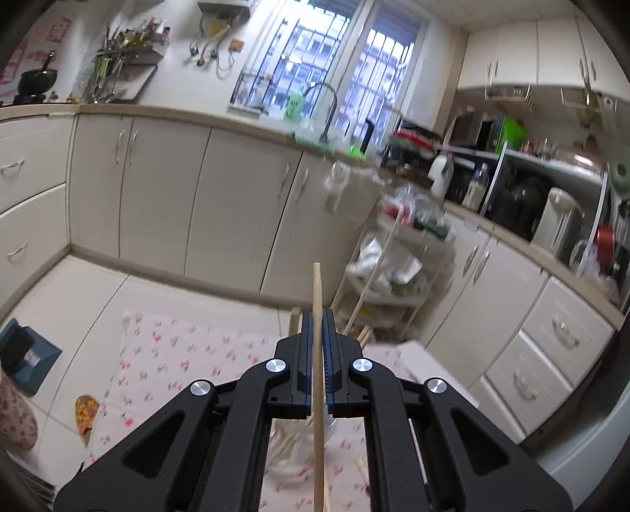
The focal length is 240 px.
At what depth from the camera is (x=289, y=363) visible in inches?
3.26

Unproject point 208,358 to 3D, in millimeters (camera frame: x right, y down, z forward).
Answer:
(-157, 153, 317)

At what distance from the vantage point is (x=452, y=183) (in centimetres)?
118.7

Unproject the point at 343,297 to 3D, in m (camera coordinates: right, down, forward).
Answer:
(0.140, 0.194, 1.123)

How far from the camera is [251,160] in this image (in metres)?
0.856

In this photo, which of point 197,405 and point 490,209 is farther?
point 490,209

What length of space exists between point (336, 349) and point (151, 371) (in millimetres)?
304

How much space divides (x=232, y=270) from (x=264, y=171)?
45.9 centimetres

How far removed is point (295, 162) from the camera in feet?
2.909

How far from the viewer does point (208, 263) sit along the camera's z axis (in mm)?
1018

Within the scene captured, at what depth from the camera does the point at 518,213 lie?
0.807 m

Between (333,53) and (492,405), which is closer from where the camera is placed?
(492,405)

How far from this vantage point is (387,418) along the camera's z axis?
5.2 centimetres

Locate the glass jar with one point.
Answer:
(288, 445)

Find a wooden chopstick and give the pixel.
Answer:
(317,292)

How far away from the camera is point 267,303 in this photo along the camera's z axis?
3.830ft

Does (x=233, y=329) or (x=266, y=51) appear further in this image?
(x=266, y=51)

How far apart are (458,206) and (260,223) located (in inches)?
35.86

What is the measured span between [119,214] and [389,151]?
5.132 feet
